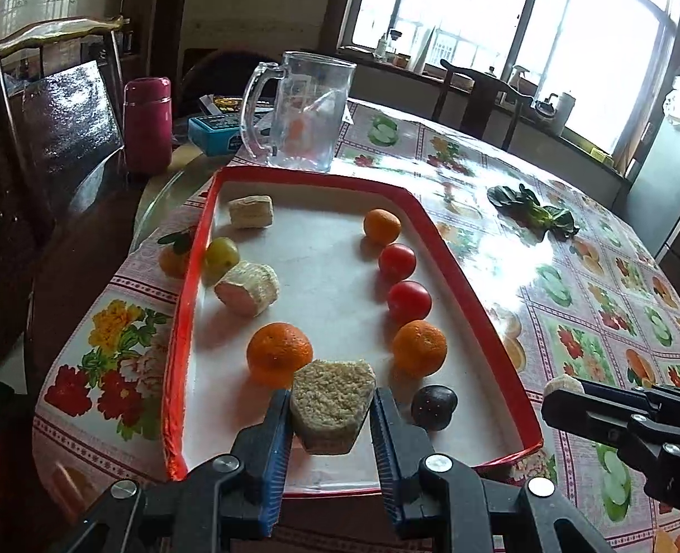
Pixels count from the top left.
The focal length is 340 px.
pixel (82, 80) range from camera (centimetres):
43.6
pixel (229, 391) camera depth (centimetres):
17.9
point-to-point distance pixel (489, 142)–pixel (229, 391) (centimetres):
170.1
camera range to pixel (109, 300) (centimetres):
20.9
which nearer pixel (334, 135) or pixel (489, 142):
pixel (334, 135)
